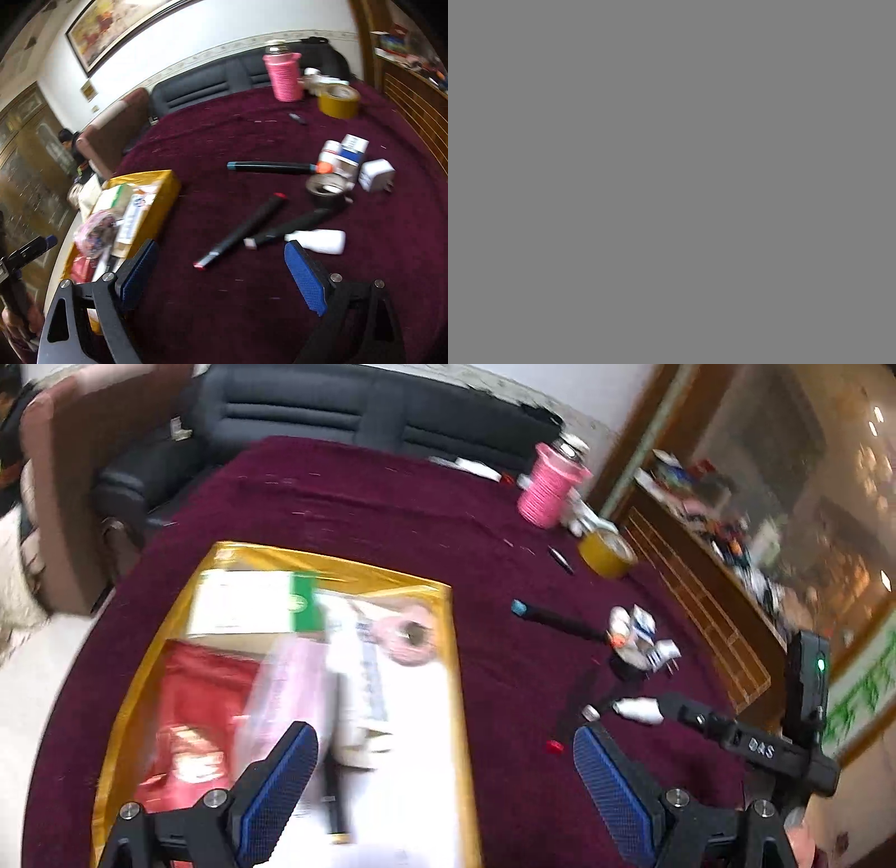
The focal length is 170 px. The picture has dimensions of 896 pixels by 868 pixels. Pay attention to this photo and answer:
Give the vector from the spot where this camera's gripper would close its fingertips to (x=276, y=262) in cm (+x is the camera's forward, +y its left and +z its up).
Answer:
(5.3, -6.3, -4.4)

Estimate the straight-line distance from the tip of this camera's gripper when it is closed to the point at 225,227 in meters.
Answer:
0.111

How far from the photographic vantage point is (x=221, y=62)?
115.2 centimetres

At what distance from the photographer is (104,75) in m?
1.414

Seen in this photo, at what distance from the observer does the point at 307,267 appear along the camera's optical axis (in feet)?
0.252

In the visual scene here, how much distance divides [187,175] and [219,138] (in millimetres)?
124

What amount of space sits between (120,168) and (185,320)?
20.39 inches

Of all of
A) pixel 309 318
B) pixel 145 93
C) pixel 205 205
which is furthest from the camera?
pixel 145 93

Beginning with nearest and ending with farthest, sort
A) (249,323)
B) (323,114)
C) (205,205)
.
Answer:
1. (249,323)
2. (205,205)
3. (323,114)

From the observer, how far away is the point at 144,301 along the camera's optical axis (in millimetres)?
198

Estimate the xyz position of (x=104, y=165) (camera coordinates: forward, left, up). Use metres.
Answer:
(1.198, 0.996, 0.231)

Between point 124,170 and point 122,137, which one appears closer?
point 124,170

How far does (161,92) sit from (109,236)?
158.6cm

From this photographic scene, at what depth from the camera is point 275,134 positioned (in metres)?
0.334

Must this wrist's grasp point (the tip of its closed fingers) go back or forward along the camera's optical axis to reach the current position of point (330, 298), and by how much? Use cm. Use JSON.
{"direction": "back", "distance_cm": 7.6}

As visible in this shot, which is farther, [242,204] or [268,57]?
[268,57]

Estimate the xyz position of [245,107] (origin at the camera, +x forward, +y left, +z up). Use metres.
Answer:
(0.465, -0.072, 0.257)

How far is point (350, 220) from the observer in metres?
0.173

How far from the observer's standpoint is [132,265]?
78 millimetres

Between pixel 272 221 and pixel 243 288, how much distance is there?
0.306ft

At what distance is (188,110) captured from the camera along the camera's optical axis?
2.089 ft

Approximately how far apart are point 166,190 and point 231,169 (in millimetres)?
121

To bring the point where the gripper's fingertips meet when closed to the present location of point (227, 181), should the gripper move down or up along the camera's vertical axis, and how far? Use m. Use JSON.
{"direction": "up", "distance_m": 0.057}

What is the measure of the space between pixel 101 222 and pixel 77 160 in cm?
323.1

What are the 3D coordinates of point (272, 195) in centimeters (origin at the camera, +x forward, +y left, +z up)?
(24.5, -7.5, -0.4)

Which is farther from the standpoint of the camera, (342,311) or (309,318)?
(309,318)

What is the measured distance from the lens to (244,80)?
1.170m
